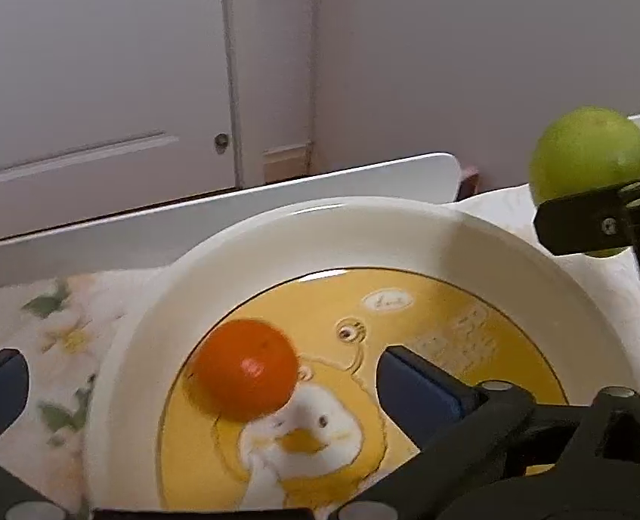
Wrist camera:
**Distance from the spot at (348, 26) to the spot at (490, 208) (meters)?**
0.80 meters

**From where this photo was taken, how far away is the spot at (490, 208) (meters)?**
0.29 meters

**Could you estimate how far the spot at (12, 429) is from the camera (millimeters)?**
183 millimeters

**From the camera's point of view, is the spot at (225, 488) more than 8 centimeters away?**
yes

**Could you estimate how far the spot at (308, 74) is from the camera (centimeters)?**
123 centimeters

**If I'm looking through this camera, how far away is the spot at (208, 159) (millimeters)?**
1293 millimeters

